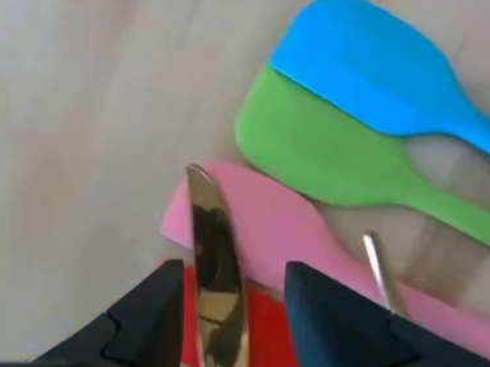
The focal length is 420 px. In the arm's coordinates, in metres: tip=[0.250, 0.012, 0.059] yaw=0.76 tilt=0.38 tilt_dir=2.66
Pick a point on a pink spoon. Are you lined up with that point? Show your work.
Pink spoon: pixel (280, 228)
Where the gripper would land: (241, 255)
Offset right in the picture ≈ 0.015 m
Offset up in the picture ≈ 0.011 m
Picture right, in the arm's axes = (cos(yaw), sin(yaw)) = (cos(0.76), sin(0.76)) = (0.725, 0.689)
Picture up, in the arm's axes = (-sin(yaw), cos(yaw)) = (-0.689, 0.725)
Move = offset right × picture right + offset up × picture up = 0.015 × (0.725, 0.689) + 0.011 × (-0.689, 0.725) = (0.003, 0.018) m
Target = tip + move = (0.250, 0.012) + (0.003, 0.018) = (0.253, 0.030) m
Length of the move = √(0.003² + 0.018²) = 0.018 m
Lined up (within 0.02 m)? 0.018 < 0.02, so yes
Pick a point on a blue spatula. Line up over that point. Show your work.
Blue spatula: pixel (355, 56)
Where the gripper would land: (241, 255)
Offset right in the picture ≈ 0.042 m
Offset up in the picture ≈ 0.075 m
Picture right, in the arm's axes = (cos(yaw), sin(yaw)) = (cos(0.76), sin(0.76)) = (0.725, 0.689)
Picture up, in the arm's axes = (-sin(yaw), cos(yaw)) = (-0.689, 0.725)
Move = offset right × picture right + offset up × picture up = 0.042 × (0.725, 0.689) + 0.075 × (-0.689, 0.725) = (-0.021, 0.083) m
Target = tip + move = (0.250, 0.012) + (-0.021, 0.083) = (0.229, 0.095) m
Length of the move = √((-0.021)² + 0.083²) = 0.086 m
Lined up before moving (within 0.02 m)? 0.086 ≥ 0.02, so no
